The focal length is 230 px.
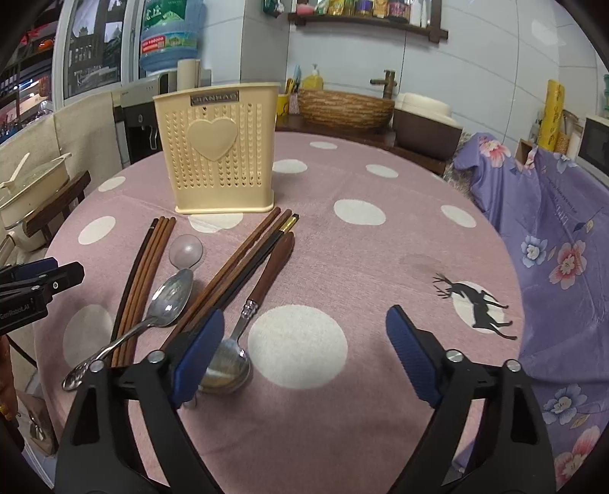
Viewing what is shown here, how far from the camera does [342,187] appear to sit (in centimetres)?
36.3

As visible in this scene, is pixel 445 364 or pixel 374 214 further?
pixel 374 214

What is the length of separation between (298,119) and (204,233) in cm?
84.8

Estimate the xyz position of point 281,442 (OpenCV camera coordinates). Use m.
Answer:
(-0.014, 0.115, 0.099)

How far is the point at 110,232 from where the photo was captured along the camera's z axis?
233 mm

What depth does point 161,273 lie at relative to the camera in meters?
0.194

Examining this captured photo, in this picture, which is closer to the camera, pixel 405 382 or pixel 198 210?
pixel 405 382

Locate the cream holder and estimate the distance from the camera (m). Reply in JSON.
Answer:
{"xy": [217, 152], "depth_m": 0.231}

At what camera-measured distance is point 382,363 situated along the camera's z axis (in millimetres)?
144

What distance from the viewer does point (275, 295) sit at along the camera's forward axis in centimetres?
18.8

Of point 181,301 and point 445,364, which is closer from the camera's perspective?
point 445,364

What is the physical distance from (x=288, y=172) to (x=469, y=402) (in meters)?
0.399

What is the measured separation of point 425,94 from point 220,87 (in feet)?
3.522

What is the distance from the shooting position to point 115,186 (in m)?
0.343

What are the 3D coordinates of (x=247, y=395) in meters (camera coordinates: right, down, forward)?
(-0.036, 0.094, 0.122)

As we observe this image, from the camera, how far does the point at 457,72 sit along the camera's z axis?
68.7 centimetres

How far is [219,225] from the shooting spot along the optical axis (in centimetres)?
25.8

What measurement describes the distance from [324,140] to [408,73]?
0.699 m
